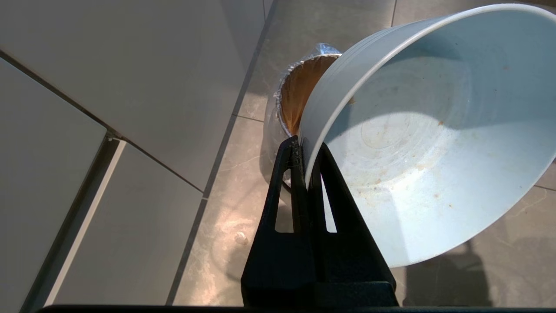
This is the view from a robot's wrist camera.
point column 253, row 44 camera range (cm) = 71.9
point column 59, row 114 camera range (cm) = 23.1
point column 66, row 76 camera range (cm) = 22.8
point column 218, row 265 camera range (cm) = 65.9
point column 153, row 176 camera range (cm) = 39.6
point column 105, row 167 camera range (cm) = 30.1
